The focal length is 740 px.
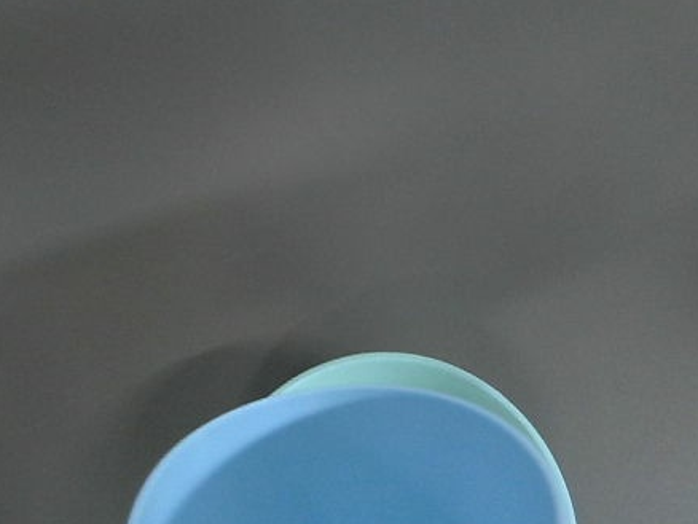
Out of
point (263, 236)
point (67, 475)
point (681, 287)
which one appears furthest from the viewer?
point (681, 287)

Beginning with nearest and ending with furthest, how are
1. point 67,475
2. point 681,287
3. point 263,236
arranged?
1. point 67,475
2. point 263,236
3. point 681,287

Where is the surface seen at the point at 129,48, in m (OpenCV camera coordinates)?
(-0.108, -0.106, 0.358)

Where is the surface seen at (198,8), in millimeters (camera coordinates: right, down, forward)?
(-77, -130, 372)

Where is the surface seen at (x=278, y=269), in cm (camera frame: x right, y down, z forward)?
(-3.3, 0.4, 34.1)

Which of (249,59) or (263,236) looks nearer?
(263,236)

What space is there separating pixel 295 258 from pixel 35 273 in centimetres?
11.7

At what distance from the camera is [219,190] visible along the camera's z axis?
347 mm

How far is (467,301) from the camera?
1.149 ft

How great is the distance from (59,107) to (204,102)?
0.227 ft

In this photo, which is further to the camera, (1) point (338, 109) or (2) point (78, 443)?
(1) point (338, 109)

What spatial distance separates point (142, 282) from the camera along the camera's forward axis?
330mm

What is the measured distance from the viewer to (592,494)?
1.098 feet

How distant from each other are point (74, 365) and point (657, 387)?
263 mm

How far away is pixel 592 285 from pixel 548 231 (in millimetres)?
32

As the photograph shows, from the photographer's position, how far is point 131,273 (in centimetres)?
33.0

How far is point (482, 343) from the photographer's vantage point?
0.346 meters

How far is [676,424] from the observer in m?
0.348

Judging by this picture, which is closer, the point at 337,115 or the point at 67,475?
the point at 67,475

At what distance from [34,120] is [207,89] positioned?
0.275 feet

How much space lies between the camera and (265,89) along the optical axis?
1.199ft

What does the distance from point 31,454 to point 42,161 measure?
0.132m

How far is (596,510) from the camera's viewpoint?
0.333m
